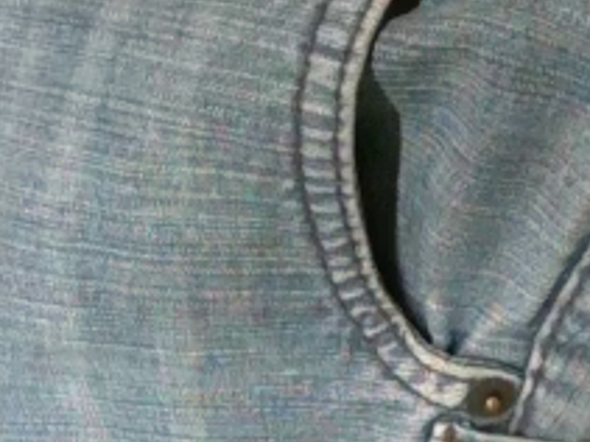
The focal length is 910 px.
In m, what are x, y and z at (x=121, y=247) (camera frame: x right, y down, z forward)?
(-0.033, 0.006, 0.194)

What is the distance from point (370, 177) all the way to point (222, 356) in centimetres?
4.8

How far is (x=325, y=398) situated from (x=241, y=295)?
26mm

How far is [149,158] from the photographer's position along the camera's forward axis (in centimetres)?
19.0

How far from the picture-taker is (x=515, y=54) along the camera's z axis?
15.7 cm

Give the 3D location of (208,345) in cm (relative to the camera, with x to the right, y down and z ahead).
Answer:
(-1.6, 2.5, 19.0)

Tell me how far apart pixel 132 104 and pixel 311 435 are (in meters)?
0.074

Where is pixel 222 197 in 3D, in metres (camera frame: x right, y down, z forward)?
(-0.013, -0.004, 0.183)

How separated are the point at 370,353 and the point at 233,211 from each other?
0.125ft

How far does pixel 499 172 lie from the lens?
161 mm

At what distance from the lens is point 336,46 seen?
0.170 metres

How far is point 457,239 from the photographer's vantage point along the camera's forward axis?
0.548ft

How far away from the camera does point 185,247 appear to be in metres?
0.188

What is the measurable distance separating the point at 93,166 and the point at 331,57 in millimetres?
56

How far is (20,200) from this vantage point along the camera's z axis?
0.206 m

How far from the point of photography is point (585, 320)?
0.513 feet

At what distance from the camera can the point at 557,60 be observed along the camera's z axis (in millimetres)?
153

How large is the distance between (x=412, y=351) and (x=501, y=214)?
1.25 inches
